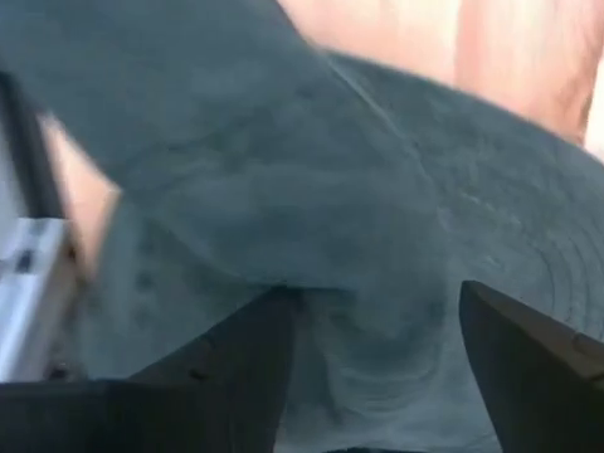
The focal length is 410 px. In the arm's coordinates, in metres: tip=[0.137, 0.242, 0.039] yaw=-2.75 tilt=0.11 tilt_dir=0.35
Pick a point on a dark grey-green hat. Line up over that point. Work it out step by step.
Dark grey-green hat: at (448, 214)
Going straight down, the gripper lands at: (384, 273)
Gap right in the picture ≈ 0.021 m
Gap up in the picture ≈ 0.012 m
Picture right, in the arm's axes = (cos(yaw), sin(yaw)) = (cos(-2.75), sin(-2.75)) = (-0.924, -0.382)
Picture up, in the arm's axes = (-sin(yaw), cos(yaw)) = (0.382, -0.924)
Move = gap right · picture right + gap up · picture up = 0.021 · (-0.924, -0.382) + 0.012 · (0.382, -0.924) = (-0.015, -0.019) m
Target = tip + move = (0.137, 0.242) + (-0.015, -0.019) = (0.122, 0.223) m
Distance to move = √((-0.015)² + (-0.019)²) = 0.024 m
Already lined up (within 0.02 m)? 0.024 ≥ 0.02, so no
